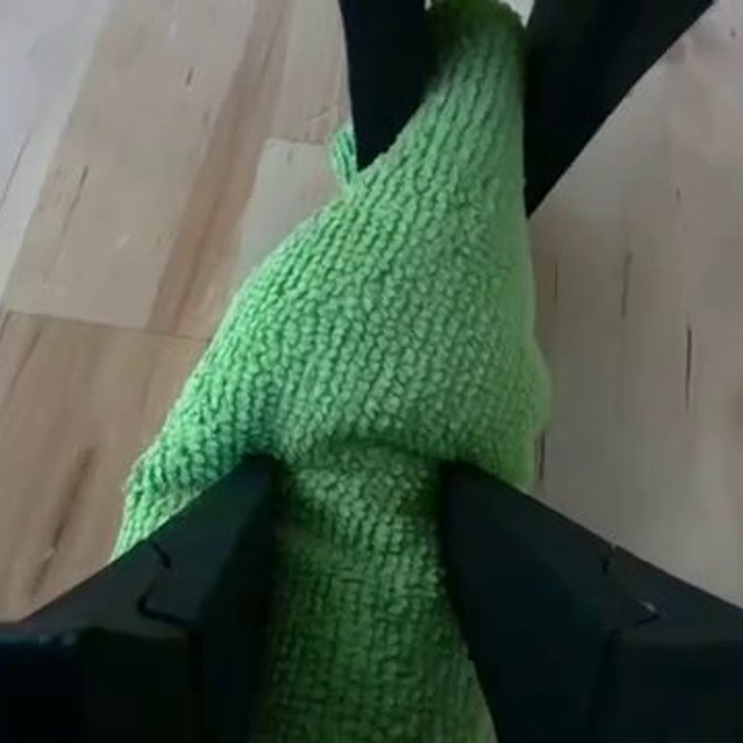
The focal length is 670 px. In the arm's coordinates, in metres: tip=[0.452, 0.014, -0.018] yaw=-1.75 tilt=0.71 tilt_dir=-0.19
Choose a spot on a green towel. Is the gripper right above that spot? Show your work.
Green towel: at (370, 378)
Going straight down, the gripper lands at: (370, 495)
Error right in the image ≈ -0.001 m
Error up in the image ≈ 0.014 m
Image right, in the arm's axes = (cos(yaw), sin(yaw)) = (cos(-1.75), sin(-1.75)) = (-0.178, -0.984)
Image up, in the arm's axes = (-sin(yaw), cos(yaw)) = (0.984, -0.178)
Move = error right × image right + error up × image up = -0.001 × (-0.178, -0.984) + 0.014 × (0.984, -0.178) = (0.014, -0.002) m
New position = tip + move = (0.452, 0.014) + (0.014, -0.002) = (0.466, 0.012) m
Length of the move = √(0.014² + (-0.002)²) = 0.014 m
Lined up (within 0.02 m)? 0.014 < 0.02, so yes
